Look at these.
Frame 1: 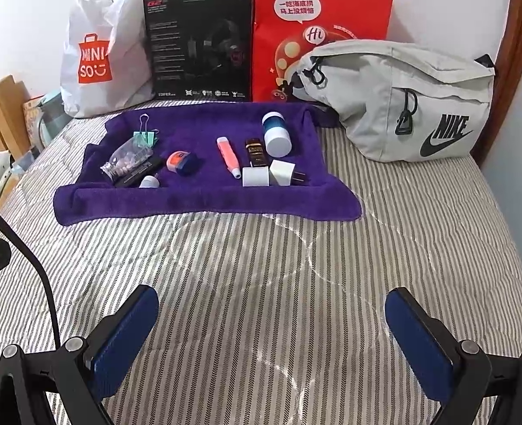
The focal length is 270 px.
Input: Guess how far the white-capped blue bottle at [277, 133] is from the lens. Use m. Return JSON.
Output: {"estimate_m": 0.35}
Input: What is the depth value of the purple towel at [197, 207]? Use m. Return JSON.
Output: {"estimate_m": 0.30}
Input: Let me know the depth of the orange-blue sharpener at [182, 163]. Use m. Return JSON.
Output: {"estimate_m": 0.34}
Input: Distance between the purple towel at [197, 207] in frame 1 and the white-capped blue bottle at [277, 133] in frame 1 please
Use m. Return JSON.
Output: {"estimate_m": 0.15}
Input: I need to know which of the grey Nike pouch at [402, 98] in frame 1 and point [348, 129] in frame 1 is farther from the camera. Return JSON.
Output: {"estimate": "point [348, 129] in frame 1"}
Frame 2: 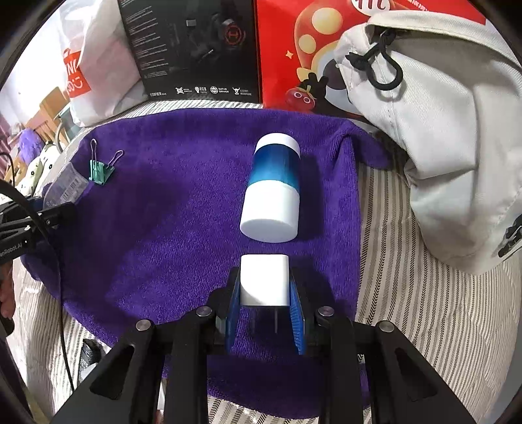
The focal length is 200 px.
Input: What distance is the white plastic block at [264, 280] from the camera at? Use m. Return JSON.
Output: {"estimate_m": 0.10}
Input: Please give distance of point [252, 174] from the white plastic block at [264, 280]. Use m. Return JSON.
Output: {"estimate_m": 0.07}
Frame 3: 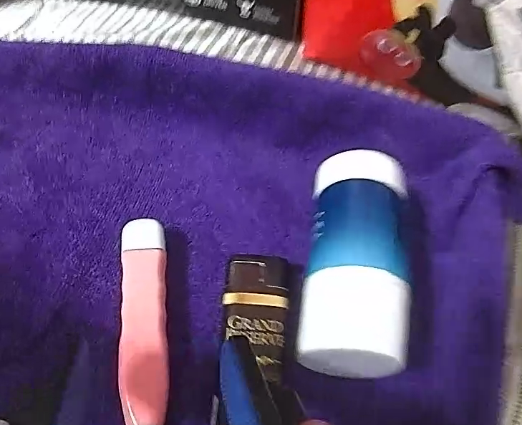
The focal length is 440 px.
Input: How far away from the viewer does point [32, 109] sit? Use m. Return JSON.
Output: {"estimate_m": 0.20}
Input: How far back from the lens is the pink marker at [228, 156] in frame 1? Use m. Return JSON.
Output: {"estimate_m": 0.36}
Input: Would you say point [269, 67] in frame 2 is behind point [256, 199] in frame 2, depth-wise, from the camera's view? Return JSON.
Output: {"estimate": true}
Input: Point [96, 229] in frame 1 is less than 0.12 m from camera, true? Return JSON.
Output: {"estimate": false}
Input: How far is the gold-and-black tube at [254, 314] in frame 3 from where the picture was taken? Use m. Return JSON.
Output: {"estimate_m": 0.15}
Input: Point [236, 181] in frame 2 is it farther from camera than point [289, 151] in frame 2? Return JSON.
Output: {"estimate": true}
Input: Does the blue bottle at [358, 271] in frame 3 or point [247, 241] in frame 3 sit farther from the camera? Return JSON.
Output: {"estimate": "point [247, 241] in frame 3"}
